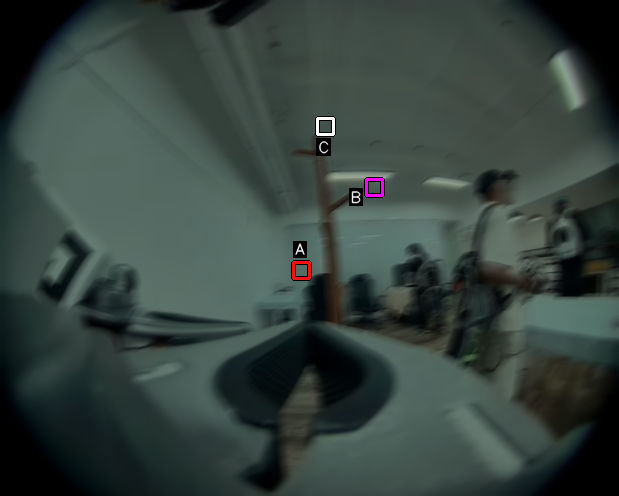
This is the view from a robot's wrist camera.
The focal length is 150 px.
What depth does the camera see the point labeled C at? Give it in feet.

6.9

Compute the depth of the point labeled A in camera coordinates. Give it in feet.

10.5

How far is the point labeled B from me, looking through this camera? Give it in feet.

11.1

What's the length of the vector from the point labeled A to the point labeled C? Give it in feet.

9.4

